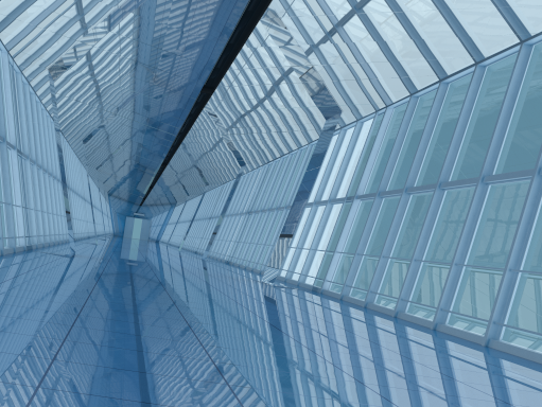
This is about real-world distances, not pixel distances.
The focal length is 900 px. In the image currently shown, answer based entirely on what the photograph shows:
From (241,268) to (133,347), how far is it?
28.8 metres

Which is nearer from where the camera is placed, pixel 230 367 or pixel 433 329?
pixel 230 367

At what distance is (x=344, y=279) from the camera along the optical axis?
3678 cm

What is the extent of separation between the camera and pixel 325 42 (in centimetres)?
1367

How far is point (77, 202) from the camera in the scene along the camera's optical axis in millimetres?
40909

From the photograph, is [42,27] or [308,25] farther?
[42,27]

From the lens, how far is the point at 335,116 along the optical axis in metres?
23.9

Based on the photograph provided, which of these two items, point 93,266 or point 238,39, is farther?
point 93,266

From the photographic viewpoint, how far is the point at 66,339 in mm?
6564

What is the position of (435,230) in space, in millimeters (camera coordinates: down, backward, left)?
(728, -32940, -5513)

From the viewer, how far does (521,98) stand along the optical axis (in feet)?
116

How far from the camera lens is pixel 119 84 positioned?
20.8 m

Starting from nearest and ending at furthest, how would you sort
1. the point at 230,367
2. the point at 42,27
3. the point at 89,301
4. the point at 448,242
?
the point at 230,367 < the point at 89,301 < the point at 42,27 < the point at 448,242

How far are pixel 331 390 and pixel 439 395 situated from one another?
97 centimetres

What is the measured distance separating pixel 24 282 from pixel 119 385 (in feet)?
21.9

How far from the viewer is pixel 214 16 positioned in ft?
39.4

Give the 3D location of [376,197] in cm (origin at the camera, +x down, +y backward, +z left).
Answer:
(-19, -2066, -225)

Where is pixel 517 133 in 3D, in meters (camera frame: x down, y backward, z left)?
(-2.64, -34.49, -8.90)

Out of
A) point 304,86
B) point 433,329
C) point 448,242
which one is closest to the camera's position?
point 433,329

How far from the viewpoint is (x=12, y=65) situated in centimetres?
2328

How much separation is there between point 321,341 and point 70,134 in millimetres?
31785

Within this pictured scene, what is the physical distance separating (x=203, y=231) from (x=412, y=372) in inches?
2090

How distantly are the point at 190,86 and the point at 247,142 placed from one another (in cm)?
1256
